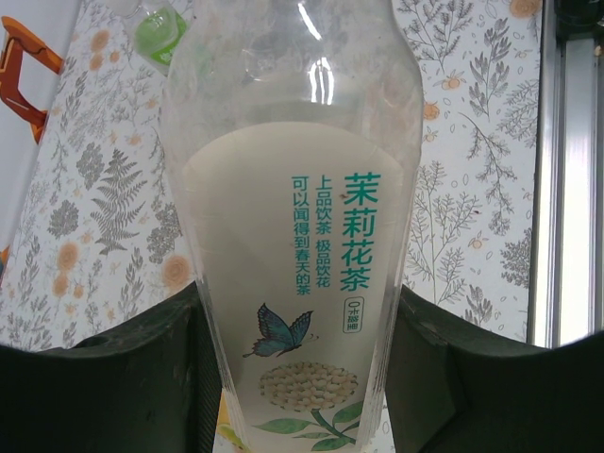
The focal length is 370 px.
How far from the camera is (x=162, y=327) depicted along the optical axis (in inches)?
3.22

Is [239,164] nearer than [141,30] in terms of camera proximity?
Yes

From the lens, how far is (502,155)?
1.157 feet

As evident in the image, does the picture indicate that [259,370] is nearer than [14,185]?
Yes

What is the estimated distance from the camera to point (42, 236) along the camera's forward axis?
0.557 m

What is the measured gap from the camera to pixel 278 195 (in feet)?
0.234

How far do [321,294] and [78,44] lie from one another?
2.438ft

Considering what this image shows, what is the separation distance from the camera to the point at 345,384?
0.105 metres

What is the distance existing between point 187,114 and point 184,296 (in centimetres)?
5.3

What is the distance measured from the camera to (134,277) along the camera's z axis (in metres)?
0.478

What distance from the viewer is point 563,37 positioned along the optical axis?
35.6cm

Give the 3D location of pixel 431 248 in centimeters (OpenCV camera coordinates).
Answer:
(12.9, 2.1, 35.8)

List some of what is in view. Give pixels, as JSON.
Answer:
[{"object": "clear bottle", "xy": [302, 236]}]

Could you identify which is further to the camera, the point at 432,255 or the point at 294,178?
the point at 432,255

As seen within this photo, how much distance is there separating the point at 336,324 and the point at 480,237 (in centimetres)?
30.2

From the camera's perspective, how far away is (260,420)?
11.8cm

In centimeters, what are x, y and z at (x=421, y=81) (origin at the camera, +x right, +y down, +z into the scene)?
(13.1, -15.5, 39.2)

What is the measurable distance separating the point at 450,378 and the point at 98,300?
0.521 m
